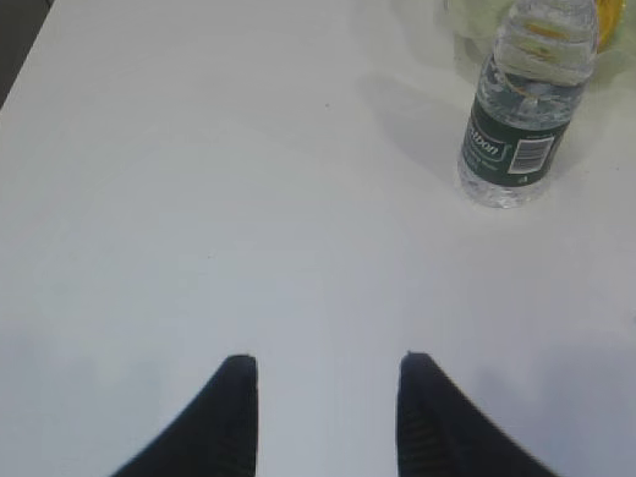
[request] How far is the point at <87, 360> from where the picture was taken? Reply in plain English.
[reply] The point at <87, 360> sits 36.3 cm from the camera.
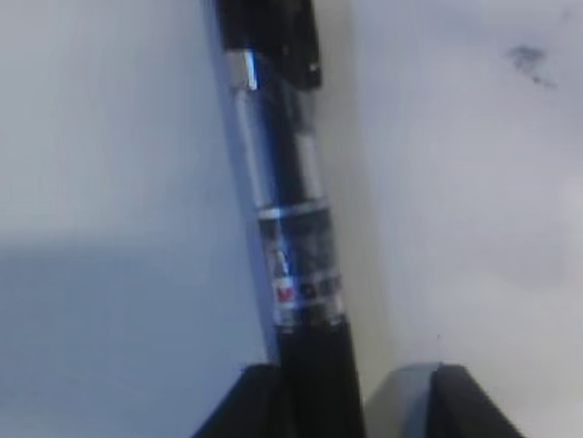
[request] How far is the point at <340, 196> from where the picture was taken? Reply in plain English.
[reply] The point at <340, 196> sits 10.9 cm from the camera.
